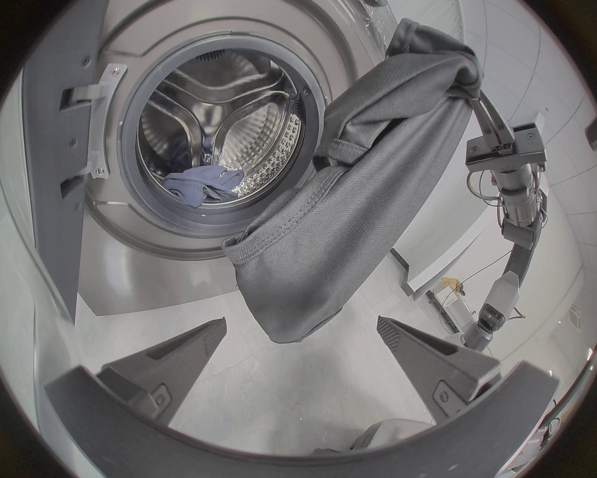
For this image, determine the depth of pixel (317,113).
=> about 22.6 centimeters
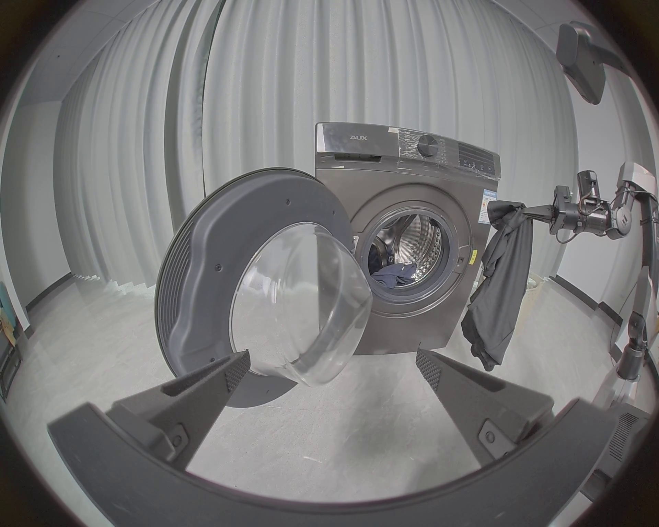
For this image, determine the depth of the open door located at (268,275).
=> about 22.3 centimeters
